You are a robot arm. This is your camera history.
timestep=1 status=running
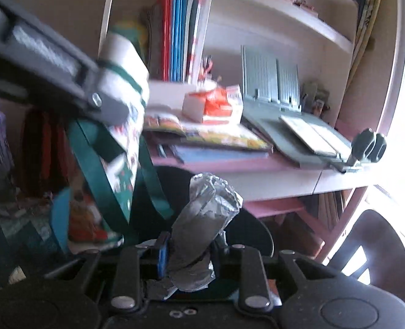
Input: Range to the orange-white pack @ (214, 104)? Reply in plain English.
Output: About 51.2 cm from the camera.
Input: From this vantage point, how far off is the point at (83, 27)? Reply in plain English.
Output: Roughly 62.0 cm from the viewpoint.
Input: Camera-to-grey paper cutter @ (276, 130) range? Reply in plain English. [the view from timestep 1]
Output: The grey paper cutter @ (276, 130) sits about 58.0 cm away.
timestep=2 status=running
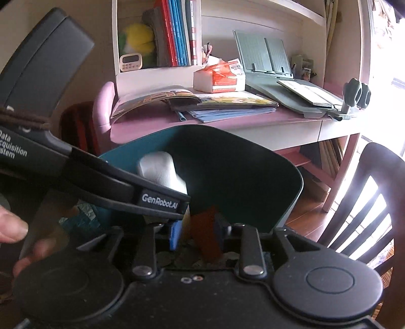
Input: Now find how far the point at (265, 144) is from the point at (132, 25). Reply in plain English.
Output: It's about 61.6 cm.
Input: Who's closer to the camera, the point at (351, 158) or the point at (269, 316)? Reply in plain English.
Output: The point at (269, 316) sits closer.
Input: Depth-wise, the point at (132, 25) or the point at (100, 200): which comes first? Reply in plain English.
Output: The nearer one is the point at (100, 200).
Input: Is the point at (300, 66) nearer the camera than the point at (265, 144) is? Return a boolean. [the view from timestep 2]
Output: false
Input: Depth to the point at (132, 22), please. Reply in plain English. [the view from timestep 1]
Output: Close to 57.2 cm.
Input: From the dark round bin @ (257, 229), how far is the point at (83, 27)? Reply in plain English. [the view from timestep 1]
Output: 83.3 cm or so.
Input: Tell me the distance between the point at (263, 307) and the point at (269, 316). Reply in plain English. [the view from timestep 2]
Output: The distance is about 0.4 cm.
